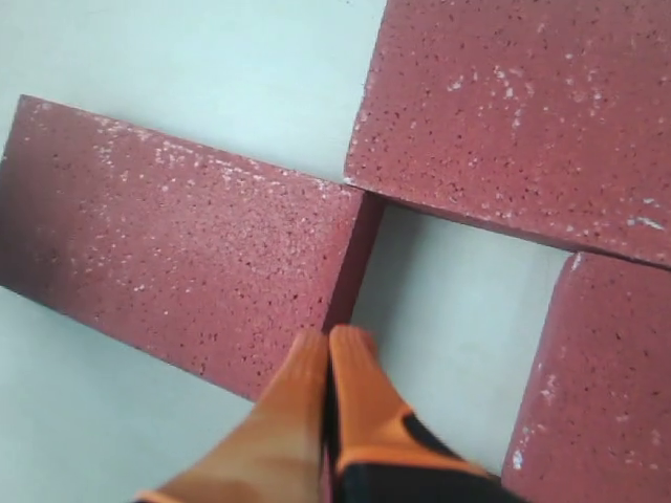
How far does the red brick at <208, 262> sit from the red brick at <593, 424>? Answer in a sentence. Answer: It comes to 19.6 centimeters.
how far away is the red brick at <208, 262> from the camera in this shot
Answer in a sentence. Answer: It's about 27.9 centimeters away.
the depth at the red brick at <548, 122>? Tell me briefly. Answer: About 22.8 centimeters.
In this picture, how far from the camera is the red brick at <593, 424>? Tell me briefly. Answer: Estimated at 21.3 centimeters.
